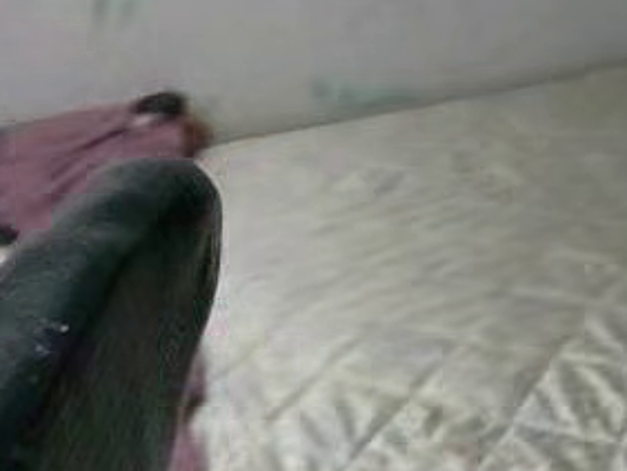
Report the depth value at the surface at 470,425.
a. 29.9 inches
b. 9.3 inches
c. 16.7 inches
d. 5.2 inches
a. 29.9 inches
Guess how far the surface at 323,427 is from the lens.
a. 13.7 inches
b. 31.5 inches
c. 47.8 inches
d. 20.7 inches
b. 31.5 inches
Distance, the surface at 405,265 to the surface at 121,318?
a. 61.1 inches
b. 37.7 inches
b. 37.7 inches
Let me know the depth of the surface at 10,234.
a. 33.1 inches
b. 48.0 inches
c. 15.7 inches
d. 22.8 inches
b. 48.0 inches
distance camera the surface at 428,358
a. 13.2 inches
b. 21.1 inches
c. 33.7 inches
c. 33.7 inches
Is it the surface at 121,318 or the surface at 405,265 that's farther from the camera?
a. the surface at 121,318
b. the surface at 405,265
b. the surface at 405,265
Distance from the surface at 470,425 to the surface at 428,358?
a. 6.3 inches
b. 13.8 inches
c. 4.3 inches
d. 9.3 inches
c. 4.3 inches
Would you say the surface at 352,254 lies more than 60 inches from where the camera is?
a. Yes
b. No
b. No
